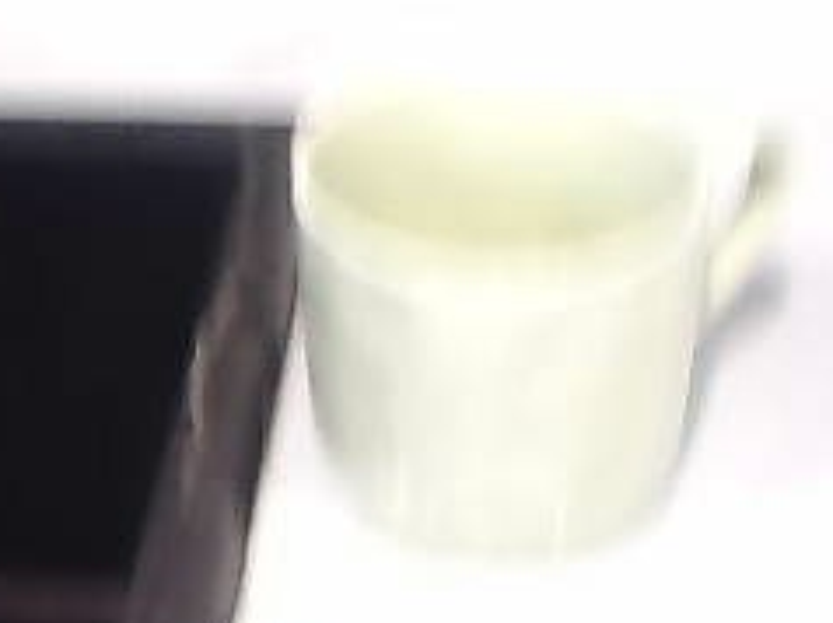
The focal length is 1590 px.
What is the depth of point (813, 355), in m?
0.412
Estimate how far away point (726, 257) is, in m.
0.367
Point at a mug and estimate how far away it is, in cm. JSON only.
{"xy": [505, 320], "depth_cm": 31.5}
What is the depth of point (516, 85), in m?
0.372
